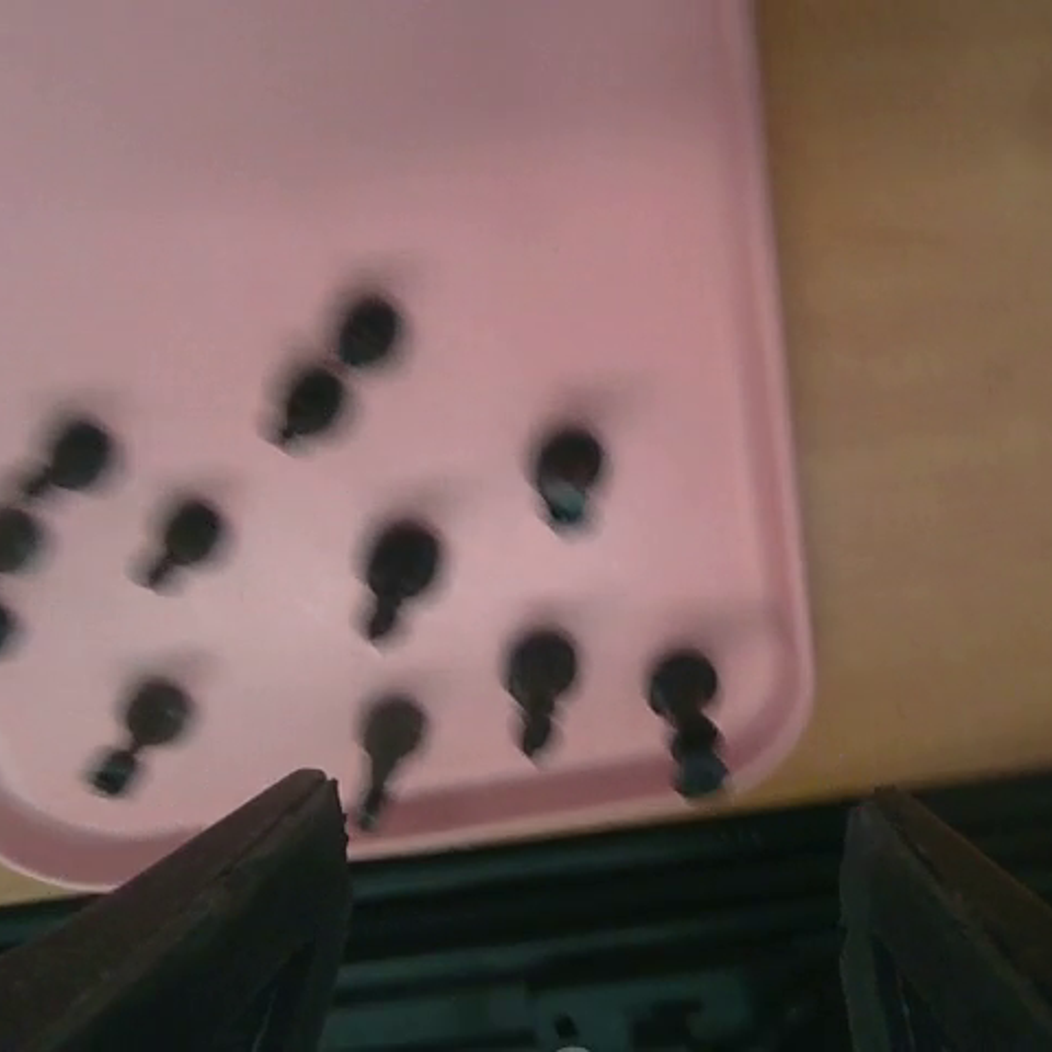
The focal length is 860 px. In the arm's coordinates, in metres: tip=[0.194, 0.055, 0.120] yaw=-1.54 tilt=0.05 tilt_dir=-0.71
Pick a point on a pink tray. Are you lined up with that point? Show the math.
Pink tray: pixel (147, 196)
Spot straight below the gripper: (594, 525)
Gap right in the image ≈ -0.088 m
Gap up in the image ≈ 0.061 m
Image right, in the arm's axes = (cos(yaw), sin(yaw)) = (cos(-1.54), sin(-1.54)) = (0.031, -1.000)
Image up, in the arm's axes = (-sin(yaw), cos(yaw)) = (1.000, 0.031)
Move = gap right × image right + gap up × image up = -0.088 × (0.031, -1.000) + 0.061 × (1.000, 0.031) = (0.058, 0.090) m
Goal = tip + move = (0.194, 0.055) + (0.058, 0.090) = (0.252, 0.145) m
Length of the move = √(0.058² + 0.090²) = 0.107 m
Lined up (within 0.02 m)? 0.107 ≥ 0.02, so no
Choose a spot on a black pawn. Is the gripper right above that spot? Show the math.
Black pawn: pixel (542, 662)
Spot straight below the gripper: (594, 525)
Gap right in the image ≈ -0.013 m
Gap up in the image ≈ -0.045 m
Image right, in the arm's axes = (cos(yaw), sin(yaw)) = (cos(-1.54), sin(-1.54)) = (0.031, -1.000)
Image up, in the arm's axes = (-sin(yaw), cos(yaw)) = (1.000, 0.031)
Move = gap right × image right + gap up × image up = -0.013 × (0.031, -1.000) + (-0.045) × (1.000, 0.031) = (-0.045, 0.012) m
Goal = tip + move = (0.194, 0.055) + (-0.045, 0.012) = (0.149, 0.067) m
Length of the move = √((-0.045)² + 0.012²) = 0.047 m
Lined up (within 0.02 m)? 0.047 ≥ 0.02, so no
